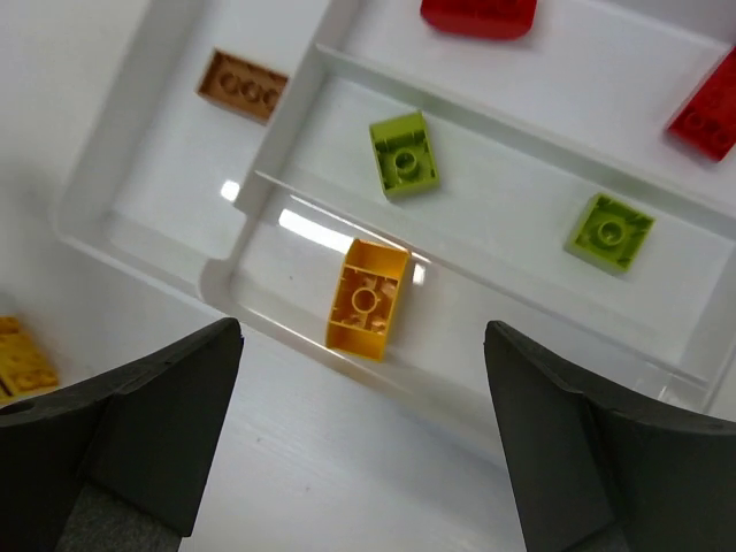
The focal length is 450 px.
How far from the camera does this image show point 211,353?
126 mm

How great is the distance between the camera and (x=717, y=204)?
24.9 cm

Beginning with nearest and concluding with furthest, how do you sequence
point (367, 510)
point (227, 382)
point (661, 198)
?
point (227, 382), point (661, 198), point (367, 510)

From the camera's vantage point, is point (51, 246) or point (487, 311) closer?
point (487, 311)

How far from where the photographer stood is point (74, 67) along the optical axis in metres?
0.317

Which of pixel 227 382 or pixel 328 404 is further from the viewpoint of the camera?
pixel 328 404

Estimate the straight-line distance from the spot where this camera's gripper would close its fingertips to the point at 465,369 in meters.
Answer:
0.133

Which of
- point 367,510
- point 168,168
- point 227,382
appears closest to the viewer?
point 227,382

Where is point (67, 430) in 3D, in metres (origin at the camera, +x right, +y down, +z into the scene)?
(-0.048, 0.024, 0.069)

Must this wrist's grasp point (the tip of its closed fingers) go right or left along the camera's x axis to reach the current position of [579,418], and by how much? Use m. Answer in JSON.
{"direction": "right", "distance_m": 0.041}

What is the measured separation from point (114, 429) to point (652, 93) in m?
0.301

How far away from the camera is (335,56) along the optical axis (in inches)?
10.22

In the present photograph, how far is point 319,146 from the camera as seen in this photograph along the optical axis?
0.284m

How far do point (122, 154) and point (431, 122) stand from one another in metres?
0.201

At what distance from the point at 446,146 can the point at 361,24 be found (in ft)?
0.318

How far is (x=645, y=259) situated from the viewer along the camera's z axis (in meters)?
0.253

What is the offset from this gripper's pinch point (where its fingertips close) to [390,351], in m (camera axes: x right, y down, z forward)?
(0.013, 0.028, 0.122)

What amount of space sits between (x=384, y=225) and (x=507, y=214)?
2.88 inches

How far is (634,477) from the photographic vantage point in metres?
0.062

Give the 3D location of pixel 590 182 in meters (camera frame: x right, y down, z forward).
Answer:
(0.123, -0.052, 0.260)

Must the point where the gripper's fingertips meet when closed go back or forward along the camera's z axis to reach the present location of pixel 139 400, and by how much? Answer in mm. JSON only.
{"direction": "back", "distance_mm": 60}

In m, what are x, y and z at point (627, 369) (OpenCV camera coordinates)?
(0.140, 0.054, 0.251)

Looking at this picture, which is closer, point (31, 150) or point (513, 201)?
point (513, 201)

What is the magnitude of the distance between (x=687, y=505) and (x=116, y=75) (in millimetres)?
319

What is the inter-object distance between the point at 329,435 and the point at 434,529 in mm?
82

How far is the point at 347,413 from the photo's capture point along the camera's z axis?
0.904ft

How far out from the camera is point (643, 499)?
2.41 inches
